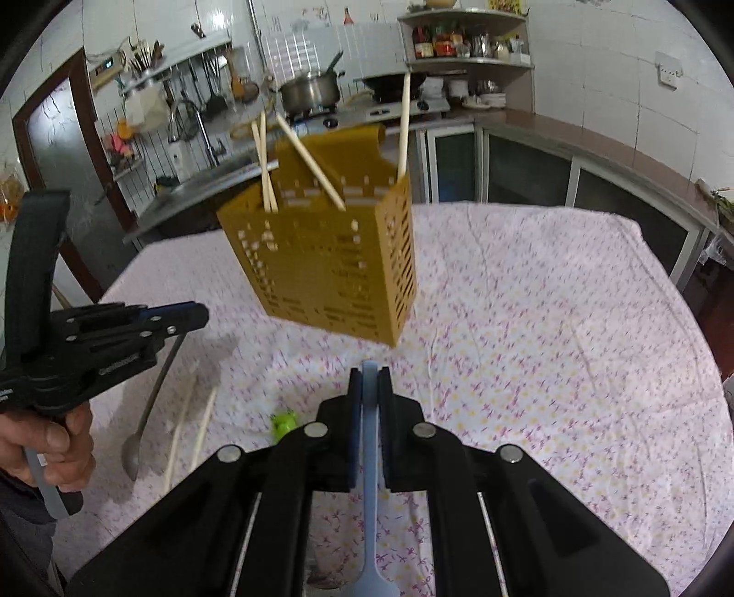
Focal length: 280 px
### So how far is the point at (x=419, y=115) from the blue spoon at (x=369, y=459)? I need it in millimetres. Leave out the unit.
1284

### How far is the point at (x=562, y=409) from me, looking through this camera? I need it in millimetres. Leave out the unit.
170

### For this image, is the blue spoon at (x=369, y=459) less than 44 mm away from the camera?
No

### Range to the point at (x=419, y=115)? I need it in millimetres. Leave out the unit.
1021

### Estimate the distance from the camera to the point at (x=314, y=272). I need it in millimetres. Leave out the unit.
220

